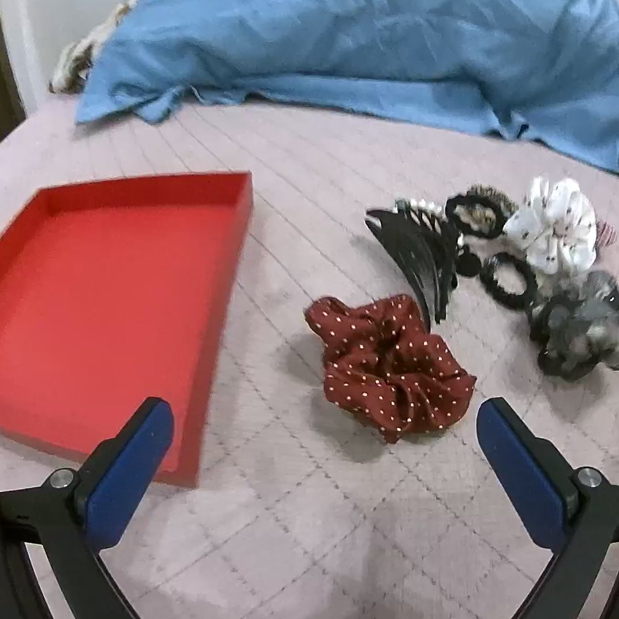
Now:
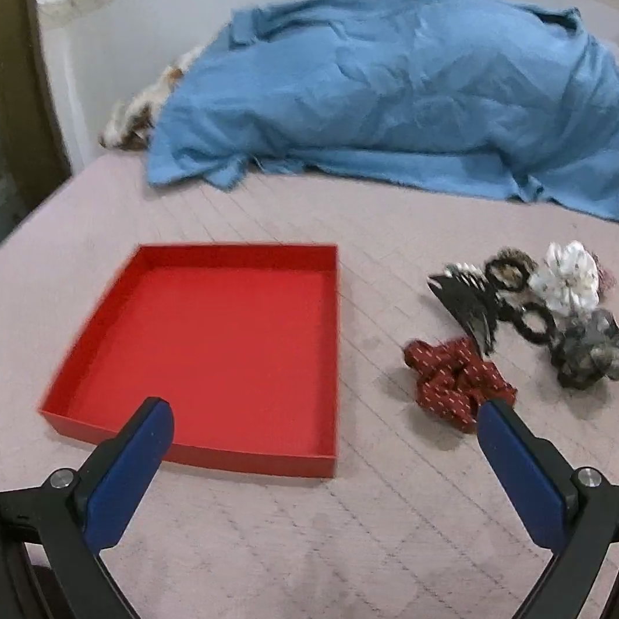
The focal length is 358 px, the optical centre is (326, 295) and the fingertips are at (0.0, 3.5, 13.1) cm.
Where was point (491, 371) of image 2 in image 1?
[437, 350]
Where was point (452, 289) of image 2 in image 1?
[394, 229]
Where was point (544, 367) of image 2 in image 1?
[520, 344]
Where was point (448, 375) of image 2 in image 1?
[369, 352]
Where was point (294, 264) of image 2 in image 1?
[202, 197]
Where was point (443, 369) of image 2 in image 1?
[362, 342]
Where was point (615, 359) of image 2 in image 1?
out of view
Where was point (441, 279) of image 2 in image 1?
[382, 214]
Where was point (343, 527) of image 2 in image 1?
[201, 559]
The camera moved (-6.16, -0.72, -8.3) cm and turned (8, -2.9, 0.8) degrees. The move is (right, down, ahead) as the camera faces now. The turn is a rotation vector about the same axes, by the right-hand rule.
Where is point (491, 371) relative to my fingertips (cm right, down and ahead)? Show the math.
Same point in image 1: (437, 350)
Lens distortion: too large to triangulate
Depth ~ 25.4 cm
Right of the camera ~ 12.9 cm
Down from the camera ~ 5.9 cm
From the fingertips = (right, down, depth) - fingertips = (12.9, 5.9, 25.4) - (0.0, 3.5, 13.1) = (12.9, 2.4, 12.3) cm
Between the fingers? no
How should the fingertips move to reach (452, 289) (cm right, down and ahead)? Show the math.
Same point in image 1: (394, 229)
Lens distortion: too large to triangulate
Depth ~ 33.9 cm
Right of the camera ~ 12.4 cm
Down from the camera ~ -0.6 cm
From the fingertips = (right, down, depth) - fingertips = (12.4, -0.6, 33.9) - (0.0, 3.5, 13.1) = (12.4, -4.1, 20.8) cm
Between the fingers? no
